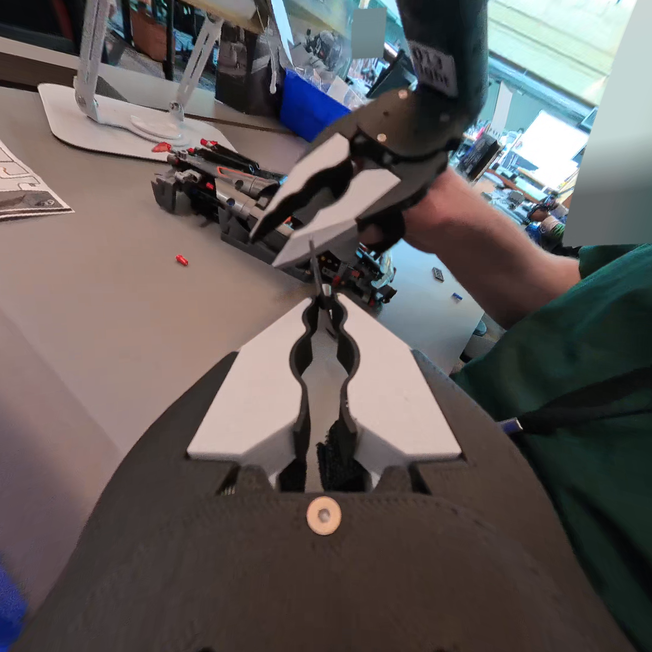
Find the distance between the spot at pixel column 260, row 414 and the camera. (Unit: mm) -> about 72 millimetres
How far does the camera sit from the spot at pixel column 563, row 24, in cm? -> about 396.7 centimetres
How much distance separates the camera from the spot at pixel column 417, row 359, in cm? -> about 9.1 centimetres
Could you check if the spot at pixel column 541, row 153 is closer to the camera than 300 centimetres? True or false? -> false
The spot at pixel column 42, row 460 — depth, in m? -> about 0.130 metres
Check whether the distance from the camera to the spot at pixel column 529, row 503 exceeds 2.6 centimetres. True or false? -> true
